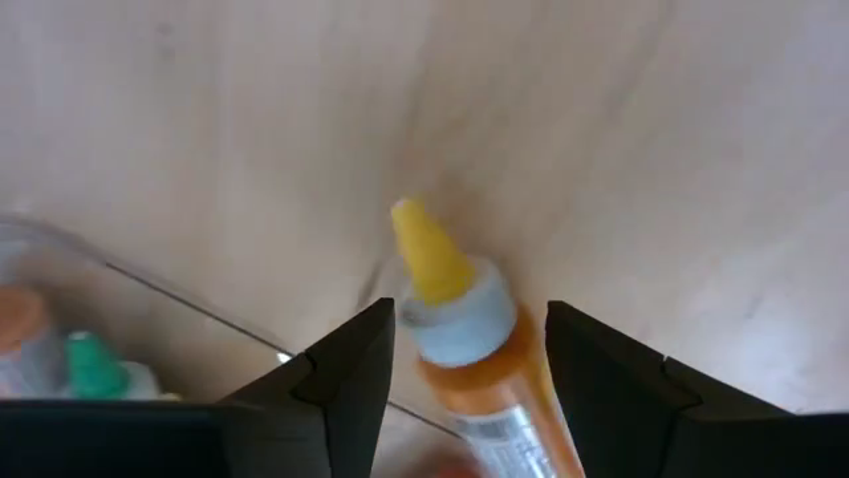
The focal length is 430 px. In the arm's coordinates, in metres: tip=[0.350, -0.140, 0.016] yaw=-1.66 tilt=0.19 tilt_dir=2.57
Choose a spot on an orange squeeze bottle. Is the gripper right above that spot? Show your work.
Orange squeeze bottle: at (491, 385)
Spot straight below the gripper: (468, 318)
Error right in the picture ≈ 0.006 m
Error up in the picture ≈ -0.016 m
Picture right, in the arm's axes = (cos(yaw), sin(yaw)) = (cos(-1.66), sin(-1.66)) = (-0.089, -0.996)
Picture up, in the arm's axes = (-sin(yaw), cos(yaw)) = (0.996, -0.089)
Move = error right × picture right + error up × picture up = 0.006 × (-0.089, -0.996) + (-0.016) × (0.996, -0.089) = (-0.016, -0.005) m
New position = tip + move = (0.350, -0.140) + (-0.016, -0.005) = (0.334, -0.145) m
Length of the move = √((-0.016)² + (-0.005)²) = 0.017 m
Lined up (within 0.02 m)? 0.017 < 0.02, so yes
